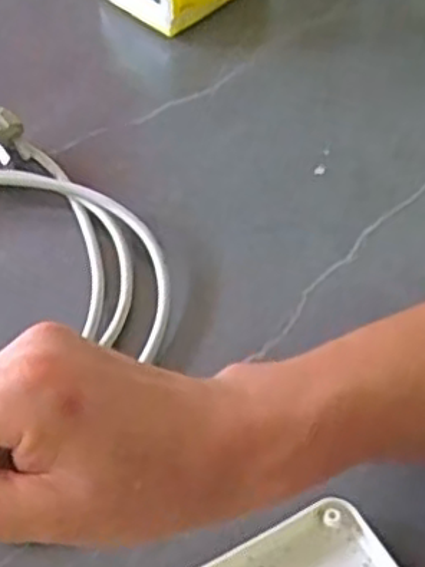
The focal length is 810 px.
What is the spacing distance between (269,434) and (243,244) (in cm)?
21.3

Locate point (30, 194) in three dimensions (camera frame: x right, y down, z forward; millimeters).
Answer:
(-116, -57, 507)

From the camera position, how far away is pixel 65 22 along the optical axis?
0.64 metres

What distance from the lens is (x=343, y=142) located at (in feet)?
1.77

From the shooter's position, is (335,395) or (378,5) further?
(378,5)

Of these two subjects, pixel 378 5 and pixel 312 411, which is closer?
pixel 312 411

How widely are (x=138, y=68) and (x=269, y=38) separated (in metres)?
0.10

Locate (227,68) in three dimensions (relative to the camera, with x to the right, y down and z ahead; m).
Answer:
(0.010, -0.156, 0.588)

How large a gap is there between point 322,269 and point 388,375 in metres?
0.17

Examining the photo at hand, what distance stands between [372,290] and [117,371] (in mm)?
224

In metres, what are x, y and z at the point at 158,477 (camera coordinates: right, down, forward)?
(-0.018, 0.065, 0.274)

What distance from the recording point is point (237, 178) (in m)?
0.52

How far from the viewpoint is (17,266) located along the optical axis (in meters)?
0.47

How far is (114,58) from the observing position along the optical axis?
0.61 metres

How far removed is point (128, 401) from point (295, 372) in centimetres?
7.6

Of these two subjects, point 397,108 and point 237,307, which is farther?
point 397,108

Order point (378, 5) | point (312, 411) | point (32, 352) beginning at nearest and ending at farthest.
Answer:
point (32, 352)
point (312, 411)
point (378, 5)

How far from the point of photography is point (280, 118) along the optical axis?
21.56 inches

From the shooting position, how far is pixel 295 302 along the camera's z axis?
46.2 centimetres

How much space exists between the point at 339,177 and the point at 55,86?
219 millimetres

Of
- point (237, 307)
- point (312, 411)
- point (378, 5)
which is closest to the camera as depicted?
point (312, 411)

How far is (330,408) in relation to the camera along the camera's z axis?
30.0 cm

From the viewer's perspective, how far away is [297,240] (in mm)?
489
